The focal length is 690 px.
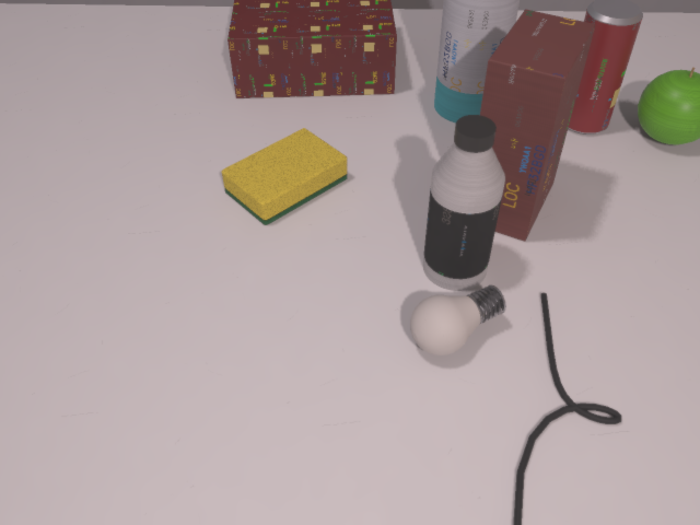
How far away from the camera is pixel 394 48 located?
30.26 inches

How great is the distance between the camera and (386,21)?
2.553 feet

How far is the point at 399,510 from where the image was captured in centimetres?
46.3

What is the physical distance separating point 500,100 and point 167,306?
12.81 inches

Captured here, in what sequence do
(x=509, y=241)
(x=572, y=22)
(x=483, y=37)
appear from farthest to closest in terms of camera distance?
(x=483, y=37), (x=509, y=241), (x=572, y=22)

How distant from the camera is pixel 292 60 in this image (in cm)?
77.5

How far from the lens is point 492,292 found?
0.549 metres

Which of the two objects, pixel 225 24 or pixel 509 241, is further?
pixel 225 24

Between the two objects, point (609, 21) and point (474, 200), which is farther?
point (609, 21)

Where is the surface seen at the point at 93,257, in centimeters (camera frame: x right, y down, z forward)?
(-23.4, -0.4, 62.9)

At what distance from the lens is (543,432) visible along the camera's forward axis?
50.2 cm

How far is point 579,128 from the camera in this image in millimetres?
747

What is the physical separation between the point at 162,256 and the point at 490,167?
1.003ft

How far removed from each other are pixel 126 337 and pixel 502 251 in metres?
0.338

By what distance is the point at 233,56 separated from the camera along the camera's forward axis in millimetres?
768

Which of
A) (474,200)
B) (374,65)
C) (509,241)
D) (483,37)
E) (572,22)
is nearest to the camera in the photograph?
(474,200)

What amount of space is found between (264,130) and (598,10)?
1.193ft

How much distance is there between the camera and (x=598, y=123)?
0.739 m

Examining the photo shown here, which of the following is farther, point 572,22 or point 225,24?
point 225,24

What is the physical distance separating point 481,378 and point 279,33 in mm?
449

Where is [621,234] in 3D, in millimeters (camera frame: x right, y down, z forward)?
(255, -26, 645)

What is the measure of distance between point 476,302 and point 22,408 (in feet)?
1.169

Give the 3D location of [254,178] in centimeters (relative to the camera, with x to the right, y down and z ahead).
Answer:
(-9.2, -8.0, 66.0)
